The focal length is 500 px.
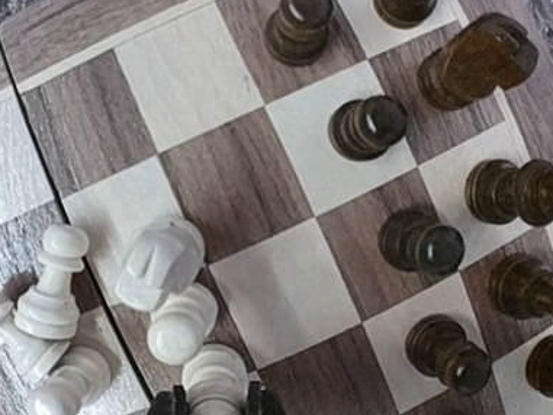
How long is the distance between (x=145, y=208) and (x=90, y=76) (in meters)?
0.04

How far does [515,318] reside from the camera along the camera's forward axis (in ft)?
0.41

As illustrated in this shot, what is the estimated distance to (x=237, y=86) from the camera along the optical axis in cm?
12.2

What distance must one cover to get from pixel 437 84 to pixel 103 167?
86 millimetres

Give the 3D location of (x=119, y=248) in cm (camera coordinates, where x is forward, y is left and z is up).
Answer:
(12.2, 3.9, -1.1)

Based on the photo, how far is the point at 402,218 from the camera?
0.12 metres

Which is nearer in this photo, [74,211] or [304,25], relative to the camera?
[304,25]

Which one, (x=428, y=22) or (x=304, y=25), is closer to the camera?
(x=304, y=25)

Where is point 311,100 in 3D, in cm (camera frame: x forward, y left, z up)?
(12.4, -0.9, 2.7)

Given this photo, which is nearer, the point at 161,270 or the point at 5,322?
the point at 161,270

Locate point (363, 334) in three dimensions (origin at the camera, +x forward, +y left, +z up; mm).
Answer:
(127, -23, -33)

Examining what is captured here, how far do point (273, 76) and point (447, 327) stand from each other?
78 millimetres

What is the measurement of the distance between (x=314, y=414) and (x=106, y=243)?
0.07 metres

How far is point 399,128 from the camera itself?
0.10 m

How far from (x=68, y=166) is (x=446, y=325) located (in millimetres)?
105

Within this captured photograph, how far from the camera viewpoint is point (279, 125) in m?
0.12

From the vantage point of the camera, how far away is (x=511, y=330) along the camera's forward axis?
0.428ft

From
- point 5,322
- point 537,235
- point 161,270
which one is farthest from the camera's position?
point 537,235

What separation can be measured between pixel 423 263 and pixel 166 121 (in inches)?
2.76

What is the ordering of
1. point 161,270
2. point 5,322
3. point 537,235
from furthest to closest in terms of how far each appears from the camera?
point 537,235
point 5,322
point 161,270

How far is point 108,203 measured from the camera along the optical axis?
0.398 feet

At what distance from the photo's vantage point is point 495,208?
11.7 centimetres

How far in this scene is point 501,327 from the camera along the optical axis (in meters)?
0.13
